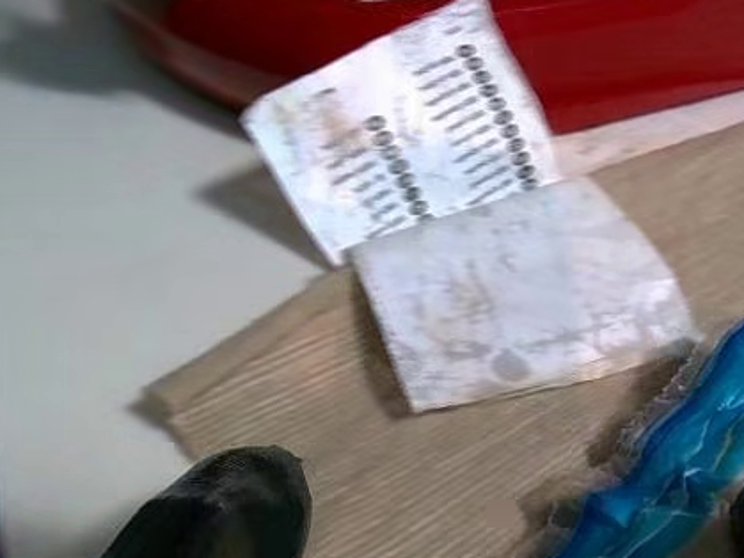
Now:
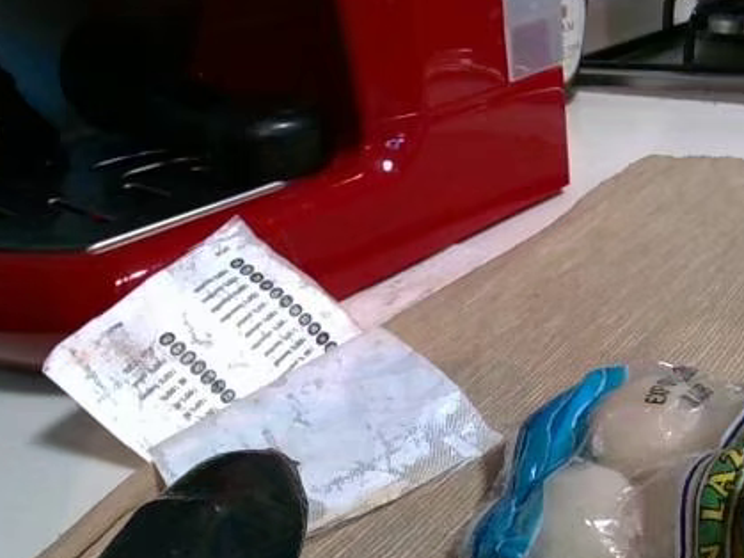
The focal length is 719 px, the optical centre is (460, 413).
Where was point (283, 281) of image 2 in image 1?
[506, 91]
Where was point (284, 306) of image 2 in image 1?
[500, 123]
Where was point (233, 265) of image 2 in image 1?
[461, 53]
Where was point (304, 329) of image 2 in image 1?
[511, 156]
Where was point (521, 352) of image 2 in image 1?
[730, 252]
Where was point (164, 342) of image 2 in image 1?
[371, 125]
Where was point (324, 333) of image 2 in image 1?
[529, 166]
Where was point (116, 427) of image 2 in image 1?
[303, 211]
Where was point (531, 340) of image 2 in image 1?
[742, 241]
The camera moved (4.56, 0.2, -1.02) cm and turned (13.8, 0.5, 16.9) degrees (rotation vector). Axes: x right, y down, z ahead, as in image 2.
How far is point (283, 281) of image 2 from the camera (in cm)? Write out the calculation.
Match in image 1: (506, 91)
Lens distortion: small
Corrected for the turn = (506, 91) rotated by (-13.8, -0.5, -16.9) degrees = (432, 281)
Parallax in x = 432 - 283 = 149 px
Pixels from centre = 432 - 460 = -28 px
Depth = (focal length * move right - pixels from centre * move ahead) / parallax = (719 * 4.56 - (-28) * (-1.02)) / 149 = (3278.64 - 28.56) / 149 = 3250.08 / 149 = 21.8 cm
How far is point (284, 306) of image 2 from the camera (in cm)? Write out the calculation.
Match in image 1: (500, 123)
Lens distortion: small
Corrected for the turn = (500, 123) rotated by (-13.8, -0.5, -16.9) degrees = (435, 309)
Parallax in x = 435 - 284 = 151 px
Pixels from centre = 435 - 460 = -25 px
Depth = (focal length * move right - pixels from centre * move ahead) / parallax = (719 * 4.56 - (-25) * (-1.02)) / 151 = (3278.64 - 25.5) / 151 = 3253.14 / 151 = 21.5 cm
